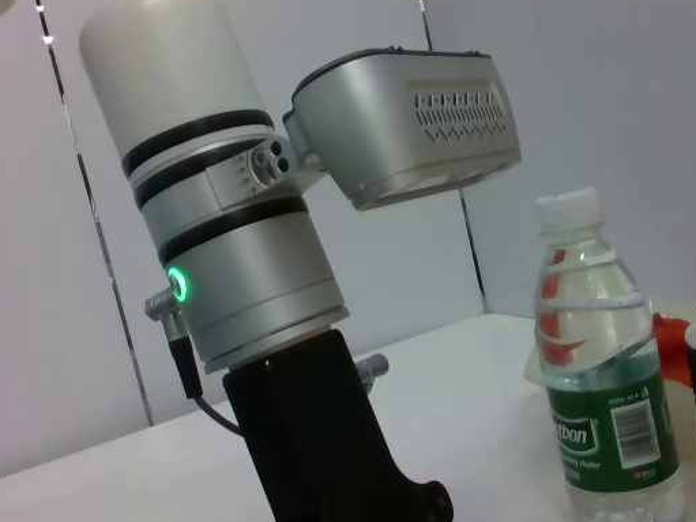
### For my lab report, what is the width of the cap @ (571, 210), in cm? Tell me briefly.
Measured across, the cap @ (571, 210) comes to 1.8 centimetres.

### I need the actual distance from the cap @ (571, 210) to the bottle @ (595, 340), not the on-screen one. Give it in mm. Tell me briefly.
Straight-line distance, the cap @ (571, 210) to the bottle @ (595, 340): 65 millimetres.

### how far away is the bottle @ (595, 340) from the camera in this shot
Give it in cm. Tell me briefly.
The bottle @ (595, 340) appears at a camera distance of 40.8 centimetres.

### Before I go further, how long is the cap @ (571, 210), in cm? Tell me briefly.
The actual length of the cap @ (571, 210) is close to 3.0 centimetres.

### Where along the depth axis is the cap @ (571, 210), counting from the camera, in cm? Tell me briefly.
Looking through the camera, the cap @ (571, 210) is about 41.0 centimetres away.

